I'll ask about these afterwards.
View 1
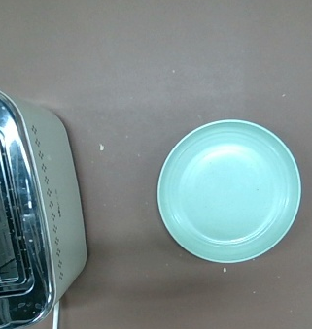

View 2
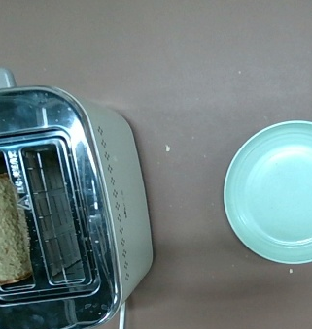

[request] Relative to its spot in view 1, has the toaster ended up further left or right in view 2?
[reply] right
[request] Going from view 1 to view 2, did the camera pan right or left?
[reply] left
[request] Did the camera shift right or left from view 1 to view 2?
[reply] left
